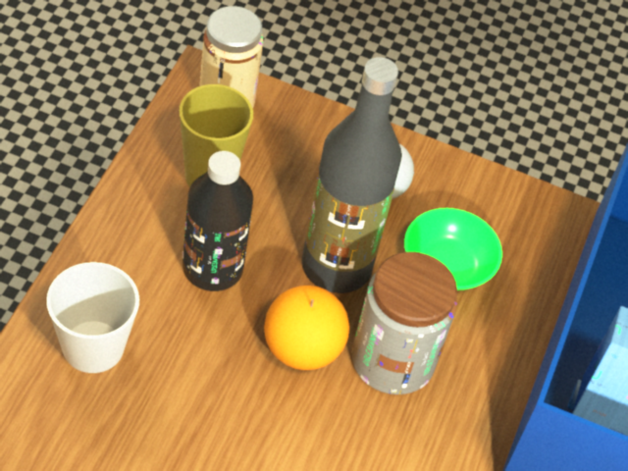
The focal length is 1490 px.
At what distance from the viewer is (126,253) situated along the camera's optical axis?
154.9cm

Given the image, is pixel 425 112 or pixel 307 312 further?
pixel 425 112

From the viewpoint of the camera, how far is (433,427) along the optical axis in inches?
57.86

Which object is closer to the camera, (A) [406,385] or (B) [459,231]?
(A) [406,385]

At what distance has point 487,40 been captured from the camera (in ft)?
9.923

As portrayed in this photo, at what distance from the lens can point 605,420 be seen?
1395mm

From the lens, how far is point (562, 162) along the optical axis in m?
2.855

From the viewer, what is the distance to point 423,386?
1488 mm

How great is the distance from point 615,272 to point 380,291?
0.340 meters

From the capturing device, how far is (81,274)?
143.9cm

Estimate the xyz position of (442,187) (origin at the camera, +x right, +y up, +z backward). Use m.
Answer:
(0.142, 0.053, -1.651)

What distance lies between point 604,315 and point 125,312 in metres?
0.503

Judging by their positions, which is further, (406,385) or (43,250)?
(43,250)

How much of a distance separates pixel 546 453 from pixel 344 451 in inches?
7.96

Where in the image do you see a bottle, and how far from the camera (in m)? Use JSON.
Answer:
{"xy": [354, 187], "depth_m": 1.410}

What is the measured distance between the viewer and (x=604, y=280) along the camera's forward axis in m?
1.598

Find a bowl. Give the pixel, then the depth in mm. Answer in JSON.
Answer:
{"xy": [456, 244], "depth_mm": 1601}

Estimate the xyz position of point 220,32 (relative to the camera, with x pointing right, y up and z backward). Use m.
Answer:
(-0.099, 0.214, -1.580)

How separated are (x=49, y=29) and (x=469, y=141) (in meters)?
0.841
